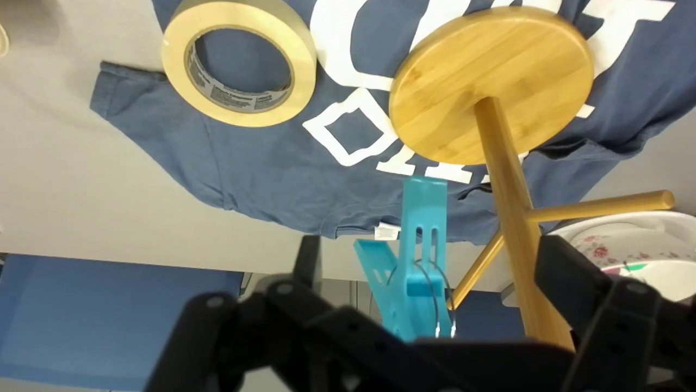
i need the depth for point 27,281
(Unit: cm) 85
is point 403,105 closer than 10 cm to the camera No.
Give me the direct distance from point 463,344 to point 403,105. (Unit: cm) 27
